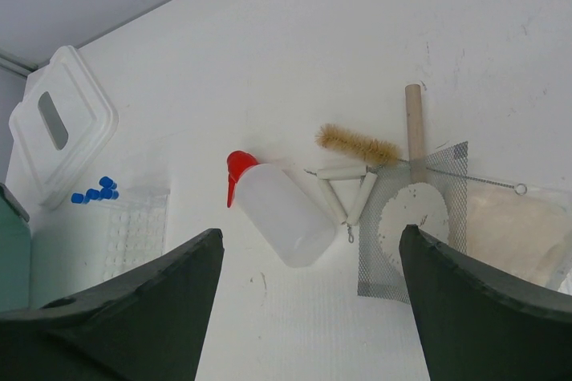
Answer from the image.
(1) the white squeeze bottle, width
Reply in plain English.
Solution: Close to 2.2 in.
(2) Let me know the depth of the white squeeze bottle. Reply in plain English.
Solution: The white squeeze bottle sits about 12.6 in away.
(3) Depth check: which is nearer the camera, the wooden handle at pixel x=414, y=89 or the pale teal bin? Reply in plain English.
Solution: Should be the wooden handle.
